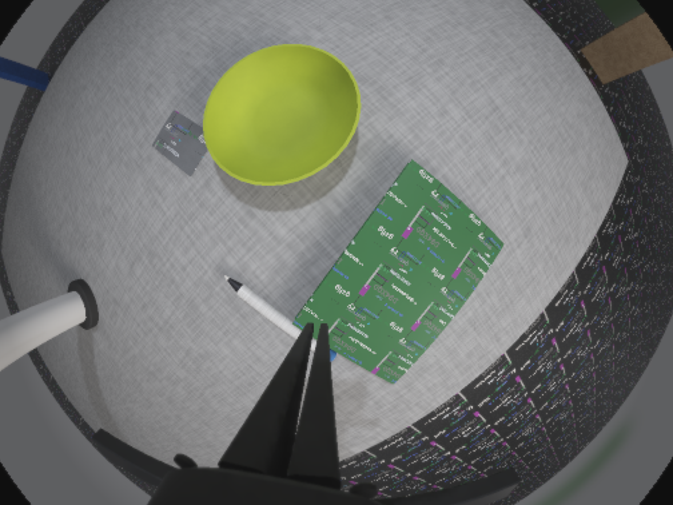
Input: For this image, is the camera closer to the bowl seen at [281, 114] or not, when compared with the point at [239, 340]?
Output: Yep.
Input: the depth at the card seen at [182, 142]?
Output: Approximately 229mm.
Input: Which has the larger depth value, the point at [443, 474] or the marker seen at [270, 311]?
Output: The point at [443, 474].
Input: Which is closest to the camera between the point at [378, 462] and the point at [413, 148]?
Output: The point at [413, 148].
Input: How much farther than the point at [346, 116] is the point at [409, 307] from the camera?
Output: Approximately 32mm.
Input: Depth estimate for the book seen at [402, 275], please.
Output: Approximately 232mm.
Input: How far does the point at [461, 14] lie from the point of view of this shot?
Output: Approximately 194mm.
